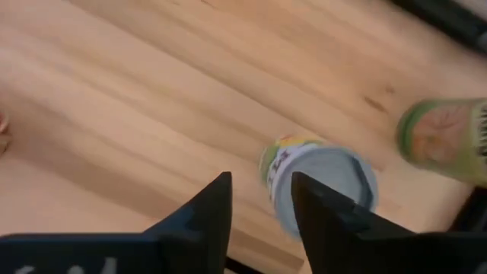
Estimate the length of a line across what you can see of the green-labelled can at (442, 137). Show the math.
True size: about 6.4 cm
Opposite edges: (442, 99), (442, 173)
Apparent size = 173 - 99 = 74 px
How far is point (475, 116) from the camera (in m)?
0.174
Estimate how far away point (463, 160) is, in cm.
17.8
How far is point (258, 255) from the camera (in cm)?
23.9
